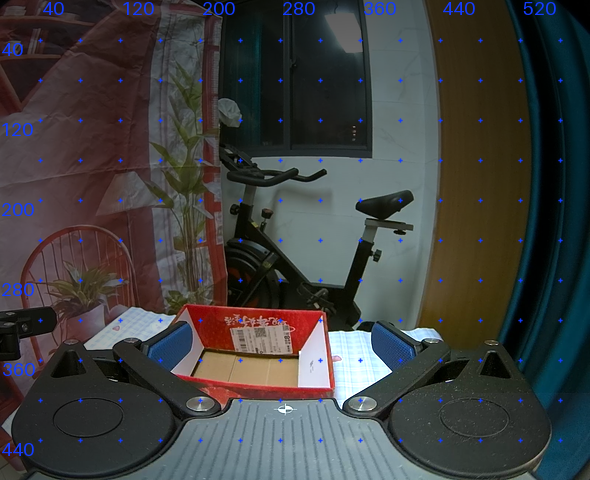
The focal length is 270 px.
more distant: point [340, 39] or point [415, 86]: Point [340, 39].
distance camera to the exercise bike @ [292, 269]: 129.4 centimeters.
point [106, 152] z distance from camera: 65.5 centimeters.
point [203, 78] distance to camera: 94.9 centimeters.
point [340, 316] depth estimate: 125.1 centimeters.
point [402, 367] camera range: 7.0 centimeters.
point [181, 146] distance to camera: 93.7 centimeters.
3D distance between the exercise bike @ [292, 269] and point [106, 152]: 93.3 centimeters.
